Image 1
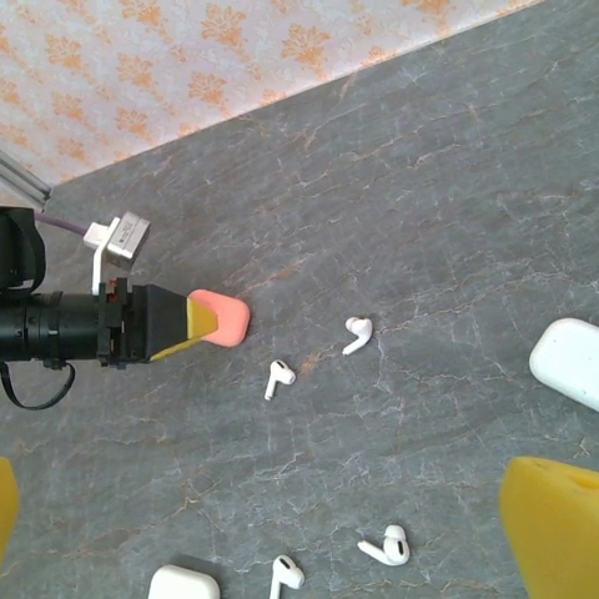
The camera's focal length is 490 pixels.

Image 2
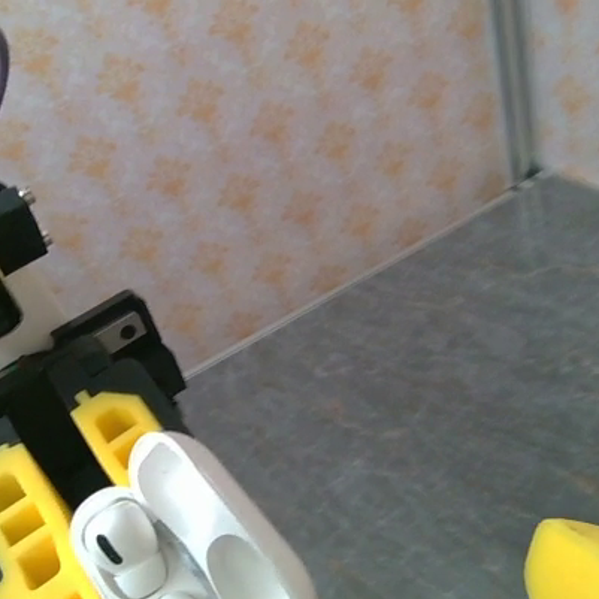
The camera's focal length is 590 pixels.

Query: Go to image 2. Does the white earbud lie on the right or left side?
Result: Left.
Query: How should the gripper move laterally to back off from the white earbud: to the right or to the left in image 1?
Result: Left.
